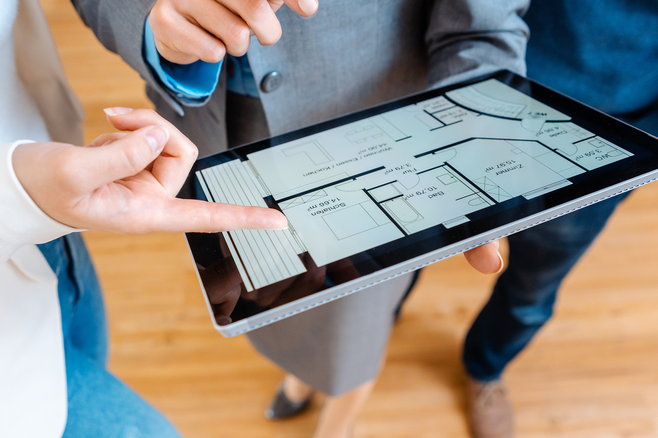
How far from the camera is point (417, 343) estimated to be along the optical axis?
1254 mm

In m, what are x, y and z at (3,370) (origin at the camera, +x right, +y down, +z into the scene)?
(-0.33, 0.15, 0.44)

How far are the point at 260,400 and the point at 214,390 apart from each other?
13cm

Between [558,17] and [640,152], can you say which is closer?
[640,152]

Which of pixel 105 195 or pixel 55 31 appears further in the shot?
pixel 55 31

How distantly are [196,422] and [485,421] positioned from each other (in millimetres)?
708

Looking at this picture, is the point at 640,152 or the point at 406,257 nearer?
the point at 406,257

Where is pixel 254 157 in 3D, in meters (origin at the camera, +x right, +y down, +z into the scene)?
(-0.08, -0.07, 0.48)

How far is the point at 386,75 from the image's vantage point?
0.65 meters

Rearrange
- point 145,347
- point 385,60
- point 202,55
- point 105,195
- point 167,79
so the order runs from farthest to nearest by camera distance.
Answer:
point 145,347, point 385,60, point 167,79, point 202,55, point 105,195

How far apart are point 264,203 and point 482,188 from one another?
21 centimetres

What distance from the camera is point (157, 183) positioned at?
0.37 meters

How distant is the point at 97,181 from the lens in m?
0.31

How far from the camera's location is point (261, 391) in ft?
3.81

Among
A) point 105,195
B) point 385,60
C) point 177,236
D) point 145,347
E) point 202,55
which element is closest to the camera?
point 105,195

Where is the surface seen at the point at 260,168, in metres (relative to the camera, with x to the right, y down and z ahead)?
(-0.07, -0.05, 0.47)

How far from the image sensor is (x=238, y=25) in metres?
0.42

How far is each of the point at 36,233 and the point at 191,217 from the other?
12cm

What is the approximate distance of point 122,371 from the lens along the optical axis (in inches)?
47.0

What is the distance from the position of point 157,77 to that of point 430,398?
1.00 m

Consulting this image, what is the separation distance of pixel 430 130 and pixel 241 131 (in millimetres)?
294

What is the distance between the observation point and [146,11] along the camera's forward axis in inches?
20.0

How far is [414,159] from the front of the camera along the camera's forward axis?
0.47 m
